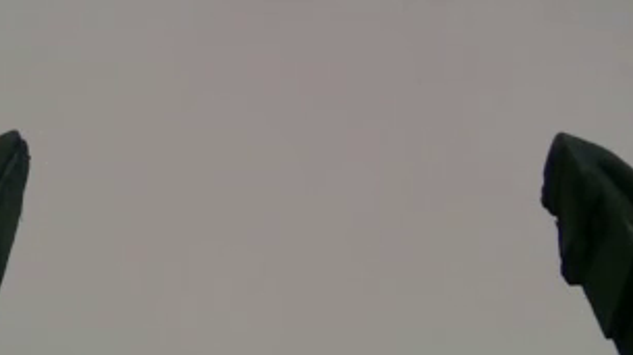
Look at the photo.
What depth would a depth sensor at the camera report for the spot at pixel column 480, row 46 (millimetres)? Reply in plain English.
The camera is 561 mm from the spot at pixel column 480, row 46.

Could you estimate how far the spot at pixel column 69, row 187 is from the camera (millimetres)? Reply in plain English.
I'd say 393 mm.

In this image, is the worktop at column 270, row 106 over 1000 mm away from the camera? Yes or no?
No

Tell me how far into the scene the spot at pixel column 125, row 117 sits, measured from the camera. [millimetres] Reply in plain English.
Its depth is about 451 mm.

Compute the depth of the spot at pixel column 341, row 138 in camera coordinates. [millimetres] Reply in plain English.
That's 457 mm.

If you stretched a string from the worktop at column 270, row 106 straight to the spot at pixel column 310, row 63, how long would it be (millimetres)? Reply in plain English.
My estimate is 67 mm.

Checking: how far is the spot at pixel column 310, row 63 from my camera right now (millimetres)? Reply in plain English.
Estimated at 524 mm.

